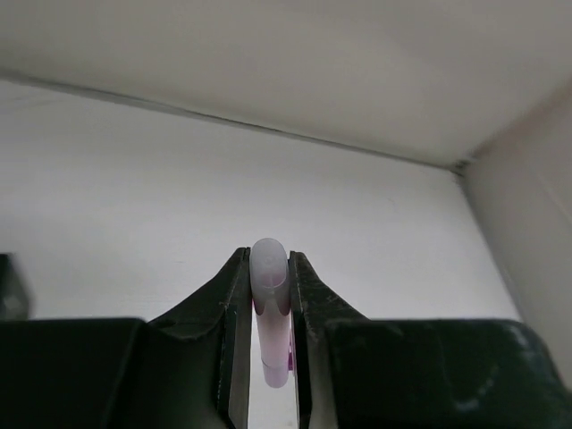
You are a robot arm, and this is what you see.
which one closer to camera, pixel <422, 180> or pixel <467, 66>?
Pixel <467, 66>
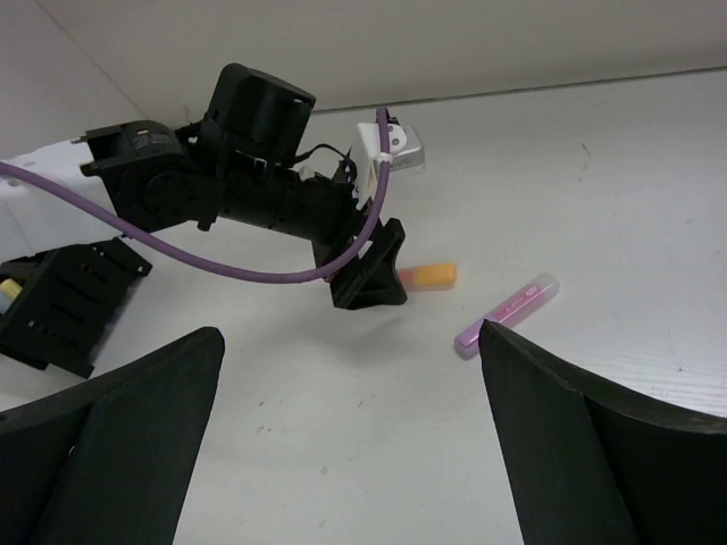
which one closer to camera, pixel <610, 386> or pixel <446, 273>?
Pixel <610, 386>
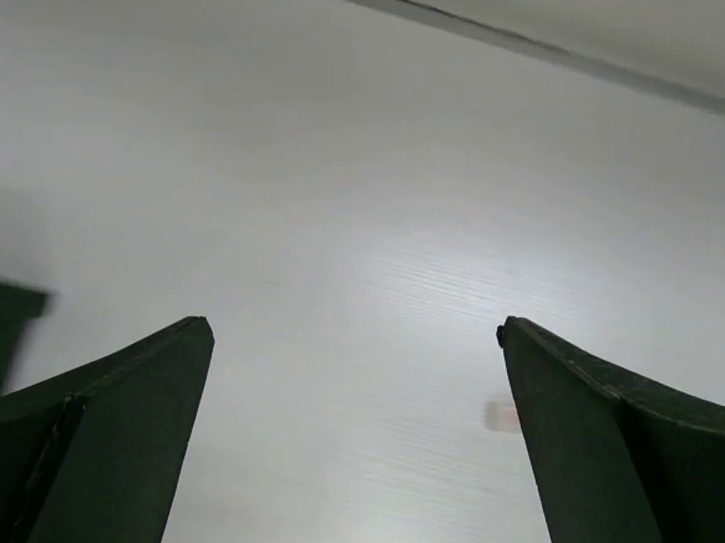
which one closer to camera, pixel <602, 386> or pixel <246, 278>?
Pixel <602, 386>
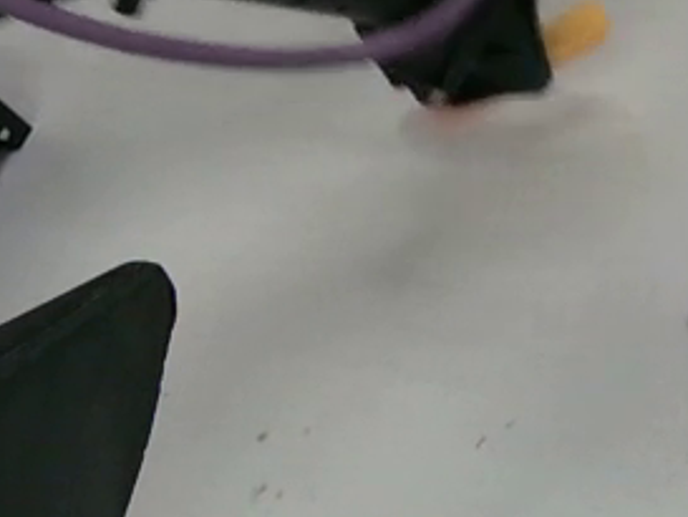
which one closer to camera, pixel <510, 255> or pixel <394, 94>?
Pixel <510, 255>
